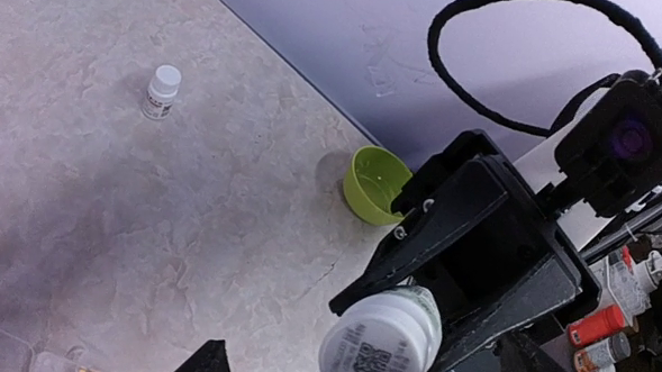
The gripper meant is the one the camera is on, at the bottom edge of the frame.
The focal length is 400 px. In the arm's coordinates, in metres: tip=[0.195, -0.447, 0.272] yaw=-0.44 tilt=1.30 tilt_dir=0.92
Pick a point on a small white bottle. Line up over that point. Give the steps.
Small white bottle: at (380, 346)
Where the gripper would land: (365, 360)
Error right in the image ~ -0.005 m (as if seen from straight overhead; perspective puts the point's pixel right of the landing spot)
Error up in the image ~ 0.000 m
Image right, in the arm's axes = (cos(yaw), sin(yaw)) = (cos(-0.44), sin(-0.44)) = (0.905, -0.426)
Image up, in the arm's axes = (-sin(yaw), cos(yaw)) = (0.426, 0.905)
Move = error right * image right + error up * image up = -0.005 * (0.905, -0.426) + 0.000 * (0.426, 0.905) = (-0.005, 0.002) m
Target = tip + move = (0.195, -0.447) + (-0.005, 0.002) = (0.190, -0.445) m
Length of the move = sqrt((-0.005)**2 + 0.002**2) = 0.005 m
Lined up before the move (within 0.02 m)? 0.005 < 0.02, so yes
